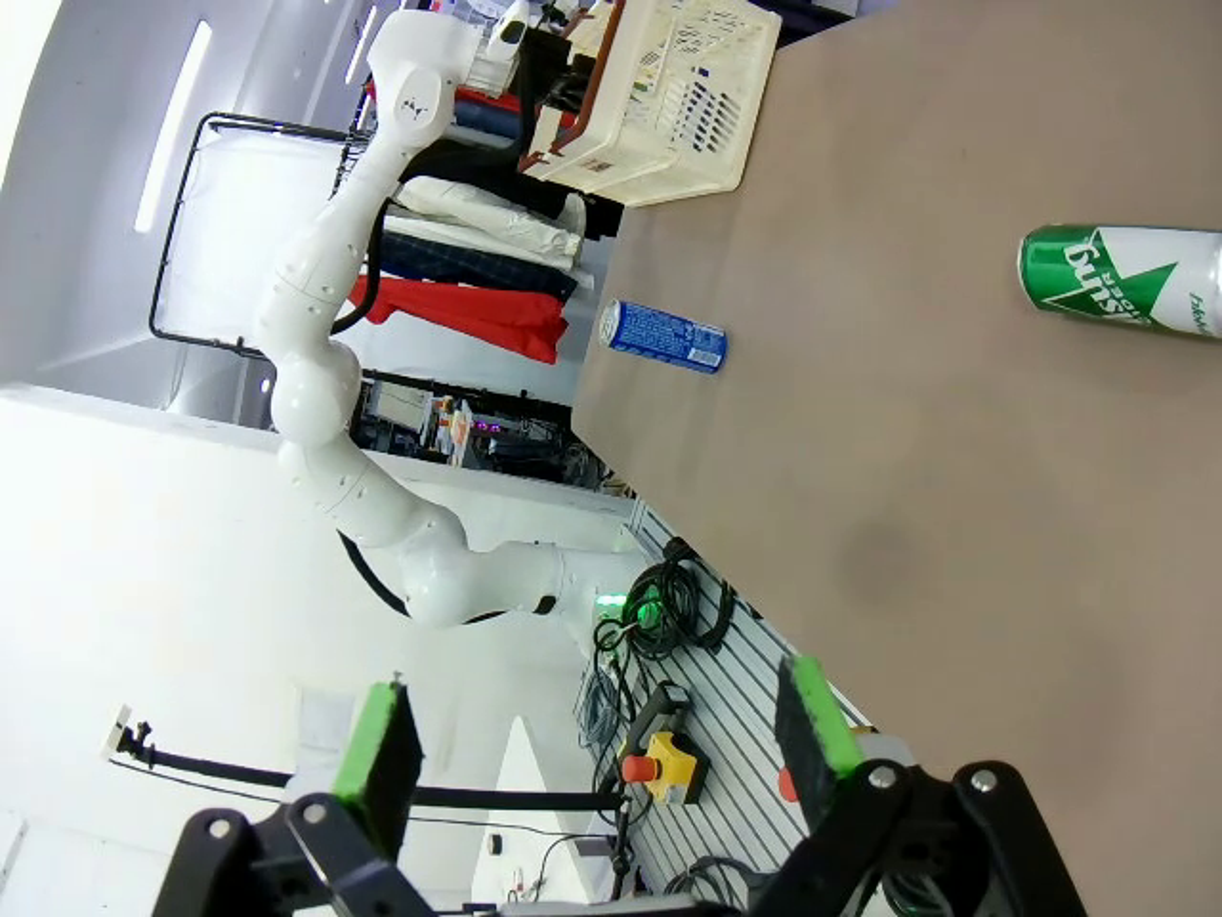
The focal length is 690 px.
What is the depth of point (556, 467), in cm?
407.0
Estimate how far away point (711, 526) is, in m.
0.705
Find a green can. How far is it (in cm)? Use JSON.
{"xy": [1117, 277], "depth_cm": 26.5}
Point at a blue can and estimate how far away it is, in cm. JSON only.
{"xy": [667, 335], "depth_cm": 70.6}
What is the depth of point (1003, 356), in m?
0.389
